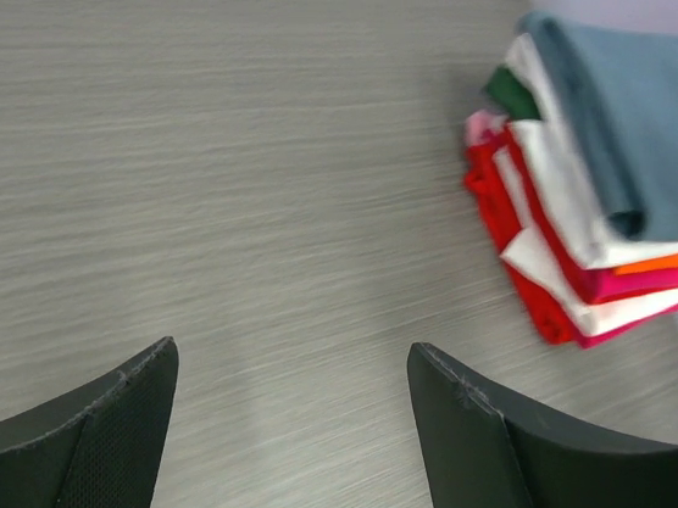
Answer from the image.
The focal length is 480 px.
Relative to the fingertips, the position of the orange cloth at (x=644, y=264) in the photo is higher.
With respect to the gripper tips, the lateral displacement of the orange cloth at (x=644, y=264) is 27.3 cm right.
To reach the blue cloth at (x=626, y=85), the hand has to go right.
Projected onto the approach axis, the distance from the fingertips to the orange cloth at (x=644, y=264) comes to 17.6 cm.
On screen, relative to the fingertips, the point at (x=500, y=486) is lower.
